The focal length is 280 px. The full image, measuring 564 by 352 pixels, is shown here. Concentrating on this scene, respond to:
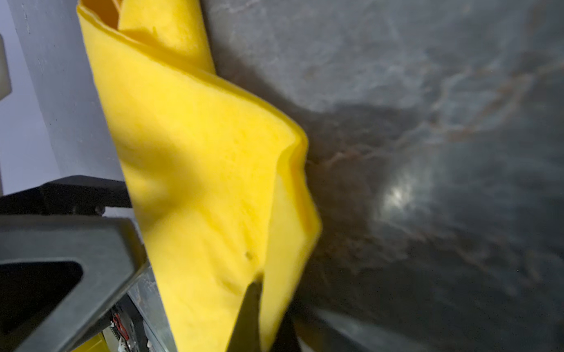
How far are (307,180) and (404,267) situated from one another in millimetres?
28

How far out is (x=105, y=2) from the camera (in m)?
0.090

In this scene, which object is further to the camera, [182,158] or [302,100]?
[182,158]

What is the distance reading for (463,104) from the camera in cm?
4.5

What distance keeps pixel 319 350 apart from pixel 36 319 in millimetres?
101

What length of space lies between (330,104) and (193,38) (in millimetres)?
45

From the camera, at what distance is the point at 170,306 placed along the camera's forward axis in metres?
0.141

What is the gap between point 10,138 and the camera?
18.70 inches

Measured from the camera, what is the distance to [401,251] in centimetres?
6.2

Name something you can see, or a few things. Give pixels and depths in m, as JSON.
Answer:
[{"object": "paper napkin", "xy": [206, 169], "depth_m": 0.087}]

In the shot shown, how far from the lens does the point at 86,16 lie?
9.1cm

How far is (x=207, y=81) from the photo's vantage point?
73 mm

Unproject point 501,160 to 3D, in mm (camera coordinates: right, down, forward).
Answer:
(34, -2, 45)

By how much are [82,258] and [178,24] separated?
0.247ft

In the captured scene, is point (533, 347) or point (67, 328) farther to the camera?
point (67, 328)

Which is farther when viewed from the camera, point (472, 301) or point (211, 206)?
point (211, 206)

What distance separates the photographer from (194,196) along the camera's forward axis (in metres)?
0.096

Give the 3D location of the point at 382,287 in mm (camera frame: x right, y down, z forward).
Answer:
(23, 24, 69)
